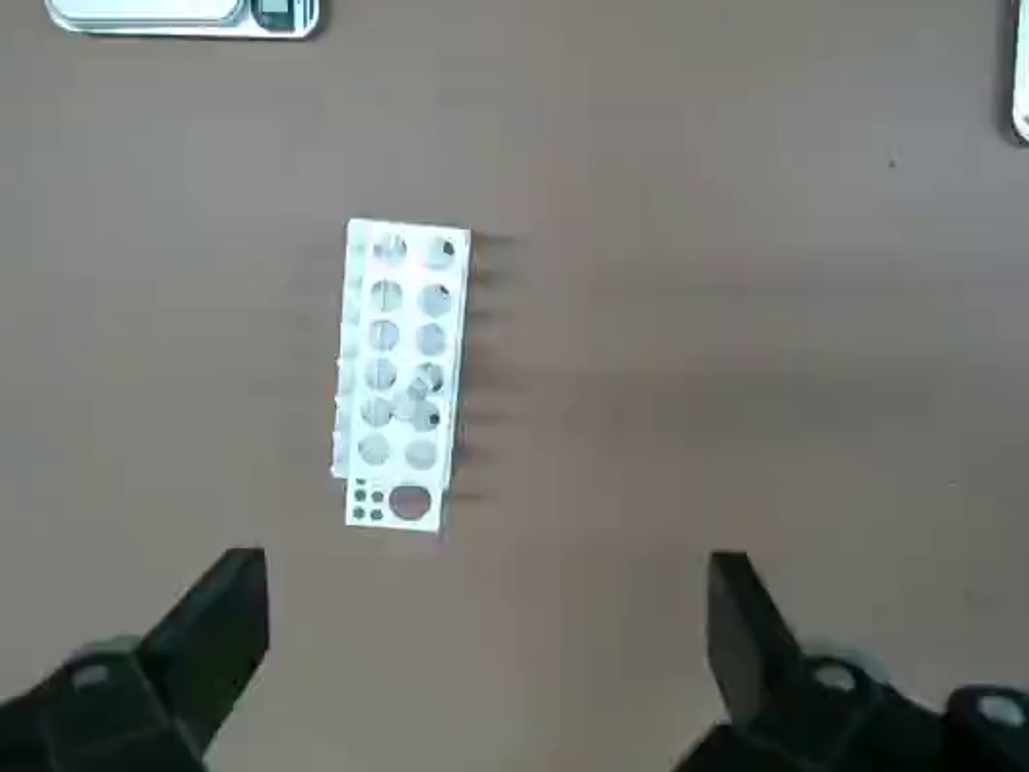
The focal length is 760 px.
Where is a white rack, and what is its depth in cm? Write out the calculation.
Position in the image: (403, 376)
Edges: (390, 528), (410, 223)
Size in the image = √((410 - 390)² + (528 - 223)²) = 306 px
Physical size ≈ 22.2 cm
Distance from the camera = focal length × physical size / size in the image = 760 × 22.2 / 306 = 55.1 cm
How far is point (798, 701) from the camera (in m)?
0.091
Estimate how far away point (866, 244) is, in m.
0.633
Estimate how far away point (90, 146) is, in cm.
60.2
